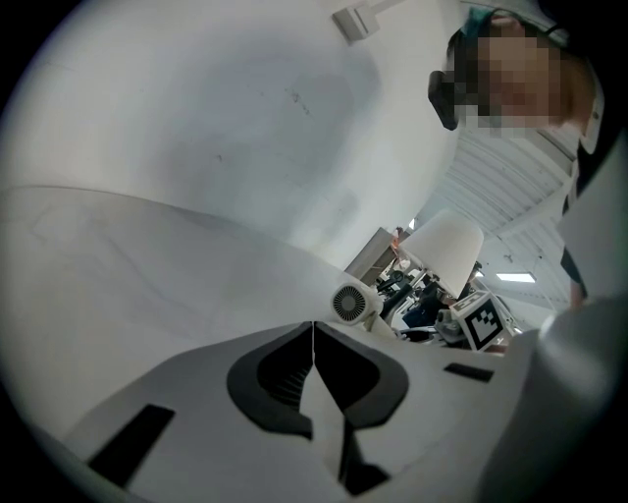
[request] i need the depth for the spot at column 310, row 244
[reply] around 60.7 centimetres
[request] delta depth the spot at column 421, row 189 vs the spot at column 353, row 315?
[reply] around 90.5 centimetres
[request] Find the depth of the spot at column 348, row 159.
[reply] around 42.5 centimetres
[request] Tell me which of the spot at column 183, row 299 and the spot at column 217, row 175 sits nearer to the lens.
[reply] the spot at column 183, row 299
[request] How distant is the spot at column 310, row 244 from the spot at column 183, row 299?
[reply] around 49.9 centimetres
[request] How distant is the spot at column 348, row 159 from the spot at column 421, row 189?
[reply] around 116.4 centimetres
